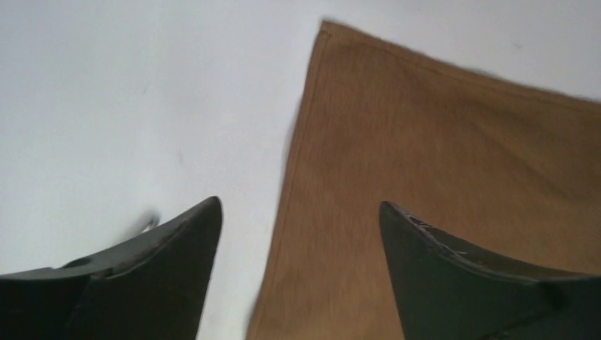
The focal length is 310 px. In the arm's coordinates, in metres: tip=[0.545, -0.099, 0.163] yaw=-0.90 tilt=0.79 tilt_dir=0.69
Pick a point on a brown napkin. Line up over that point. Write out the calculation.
Brown napkin: at (427, 136)
Spot straight below the gripper: (303, 175)
Gap right in the image ≈ 0.117 m
Gap up in the image ≈ 0.038 m
Image right, in the arm's axes = (cos(yaw), sin(yaw)) = (cos(-0.90), sin(-0.90)) = (0.622, -0.783)
Image up, in the arm's axes = (-sin(yaw), cos(yaw)) = (0.783, 0.622)
Move = gap right × image right + gap up × image up = 0.117 × (0.622, -0.783) + 0.038 × (0.783, 0.622) = (0.103, -0.068) m
New position = tip + move = (0.545, -0.099) + (0.103, -0.068) = (0.648, -0.167) m
Length of the move = √(0.103² + (-0.068)²) = 0.123 m
Lined up before the move (within 0.02 m)? 0.123 ≥ 0.02, so no
